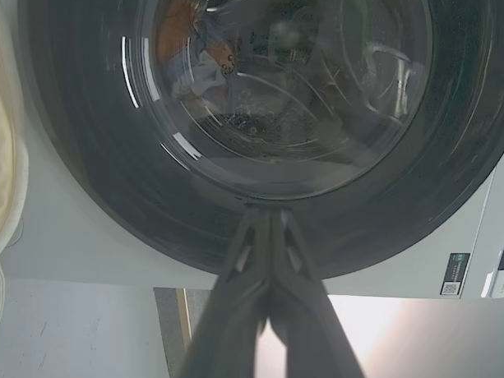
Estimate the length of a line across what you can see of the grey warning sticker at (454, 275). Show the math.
Physical size ~ 5.4 cm
Opposite edges: (450, 294), (460, 253)
Size in pixels = sqrt((460 - 450)**2 + (294 - 253)**2) = 42 px
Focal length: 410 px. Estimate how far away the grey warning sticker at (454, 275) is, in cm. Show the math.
Distance = focal length * physical size / size in pixels = 410 * 5.4 / 42 = 52.7 cm
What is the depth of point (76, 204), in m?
0.527
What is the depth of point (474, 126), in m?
0.412
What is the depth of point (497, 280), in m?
0.508
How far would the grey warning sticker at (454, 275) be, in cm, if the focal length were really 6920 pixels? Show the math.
Distance = focal length * physical size / size in pixels = 6920 * 5.4 / 42 = 889.7 cm
